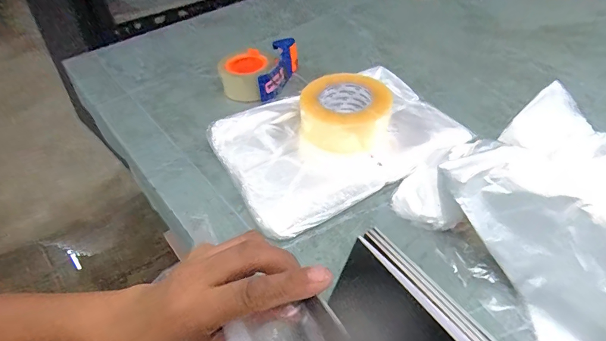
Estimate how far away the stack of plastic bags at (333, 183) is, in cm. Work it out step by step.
Opposite edges: (259, 228), (454, 119)
Actual span ≈ 33.6 cm
Apparent span = √((454 − 259)² + (228 − 119)²) = 223 px
Focal length ≈ 380 px
Depth = focal length × actual span ÷ apparent span = 380 × 33.6 ÷ 223 = 57.3 cm
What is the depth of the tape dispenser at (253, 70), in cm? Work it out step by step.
Opposite edges: (222, 84), (298, 63)
Actual span ≈ 15.3 cm
Apparent span = √((298 − 222)² + (84 − 63)²) = 79 px
Depth = focal length × actual span ÷ apparent span = 380 × 15.3 ÷ 79 = 73.6 cm
